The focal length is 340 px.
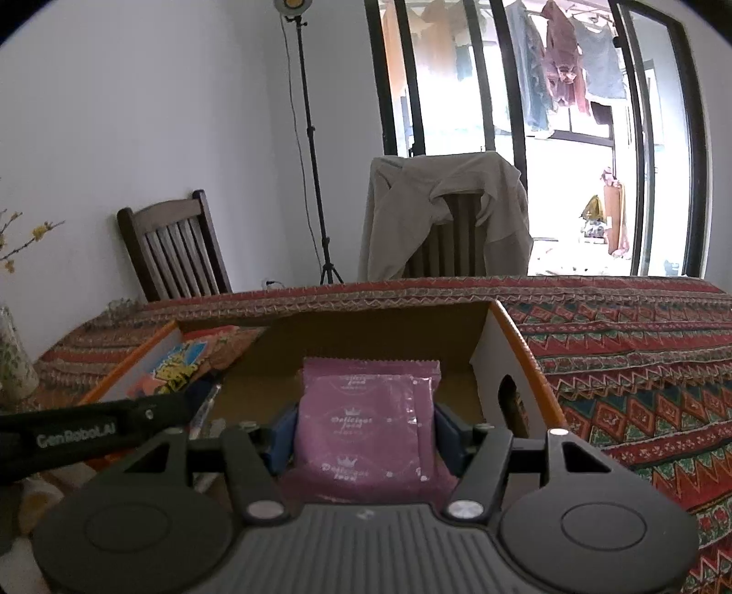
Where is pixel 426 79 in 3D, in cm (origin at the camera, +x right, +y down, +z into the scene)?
(33.4, -141.3, 151.6)

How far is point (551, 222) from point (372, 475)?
3692 millimetres

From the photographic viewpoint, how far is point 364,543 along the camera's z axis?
48 millimetres

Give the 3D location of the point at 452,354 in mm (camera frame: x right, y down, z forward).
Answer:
(80, 23, 312)

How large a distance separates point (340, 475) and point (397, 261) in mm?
1016

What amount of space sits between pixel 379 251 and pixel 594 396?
0.902 meters

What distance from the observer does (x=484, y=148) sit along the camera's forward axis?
1637 mm

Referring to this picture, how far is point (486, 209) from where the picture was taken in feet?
3.127

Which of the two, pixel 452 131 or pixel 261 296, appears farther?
pixel 452 131

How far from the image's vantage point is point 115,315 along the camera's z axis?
1.863 feet

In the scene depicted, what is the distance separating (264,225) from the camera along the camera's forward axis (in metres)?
1.570

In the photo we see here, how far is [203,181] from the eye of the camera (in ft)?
3.460

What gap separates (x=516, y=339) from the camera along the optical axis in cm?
22.0

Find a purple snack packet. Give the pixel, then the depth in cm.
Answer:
[366,421], 12.1 cm

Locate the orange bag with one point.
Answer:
(183, 366)

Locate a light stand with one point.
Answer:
(311,137)

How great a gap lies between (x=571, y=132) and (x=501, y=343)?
3732 mm

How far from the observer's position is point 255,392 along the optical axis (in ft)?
1.052

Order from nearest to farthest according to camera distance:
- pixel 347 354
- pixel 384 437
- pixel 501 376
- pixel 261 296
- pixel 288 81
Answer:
pixel 384 437 → pixel 501 376 → pixel 347 354 → pixel 261 296 → pixel 288 81

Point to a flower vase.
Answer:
(14, 361)

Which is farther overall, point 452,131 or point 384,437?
point 452,131
